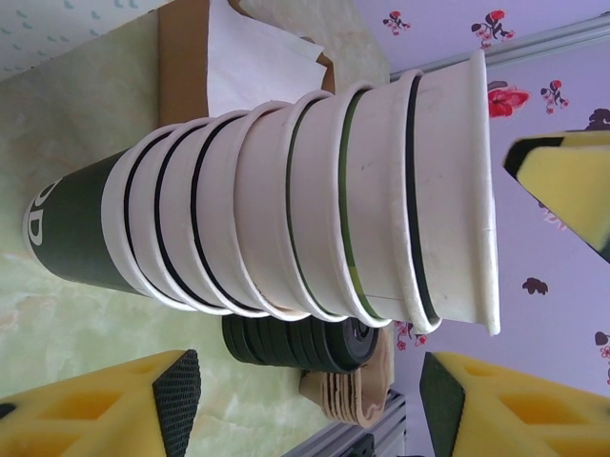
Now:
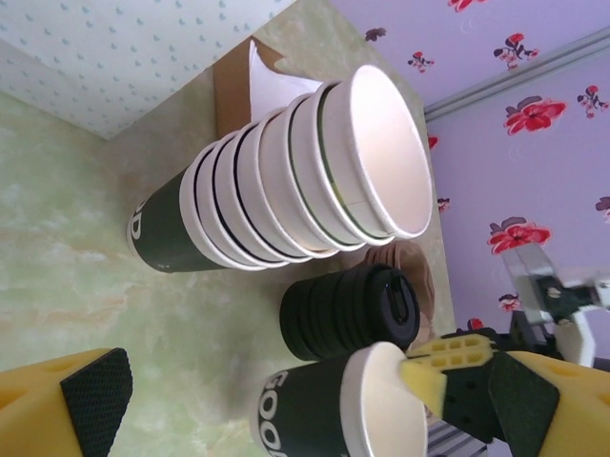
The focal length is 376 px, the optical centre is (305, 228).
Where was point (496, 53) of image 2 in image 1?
[473, 28]
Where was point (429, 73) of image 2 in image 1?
[402, 37]
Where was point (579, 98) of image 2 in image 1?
[543, 91]
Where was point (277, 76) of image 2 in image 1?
[242, 19]
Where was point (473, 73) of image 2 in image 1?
[446, 45]
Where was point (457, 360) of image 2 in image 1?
hidden
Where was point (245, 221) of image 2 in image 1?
[201, 269]
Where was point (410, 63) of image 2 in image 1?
[385, 22]
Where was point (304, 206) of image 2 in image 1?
[298, 273]
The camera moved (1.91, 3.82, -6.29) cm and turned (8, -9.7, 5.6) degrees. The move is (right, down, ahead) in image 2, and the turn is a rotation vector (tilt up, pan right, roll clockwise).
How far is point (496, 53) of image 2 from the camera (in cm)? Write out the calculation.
Same point in image 1: (473, 28)
Lens distortion: small
Corrected for the turn = (473, 28) rotated by (-8, 9.7, -5.6) degrees = (522, 59)
Shift in x = 522 - 496 = 26 px
Pixels from centre = 522 - 305 = 217 px
Depth = (focal length * move right - pixels from centre * move ahead) / shift = (376 * 1.91 - 217 * (-6.29)) / 26 = (718.16 - (-1364.93)) / 26 = 2083.09 / 26 = 80.1 cm
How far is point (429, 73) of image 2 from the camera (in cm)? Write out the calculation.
Same point in image 1: (402, 37)
Lens distortion: small
Corrected for the turn = (402, 37) rotated by (-8, 9.7, -5.6) degrees = (448, 79)
Shift in x = 448 - 429 = 19 px
Pixels from centre = 448 - 305 = 143 px
Depth = (focal length * move right - pixels from centre * move ahead) / shift = (376 * 1.91 - 143 * (-6.29)) / 19 = (718.16 - (-899.47)) / 19 = 1617.63 / 19 = 85.1 cm
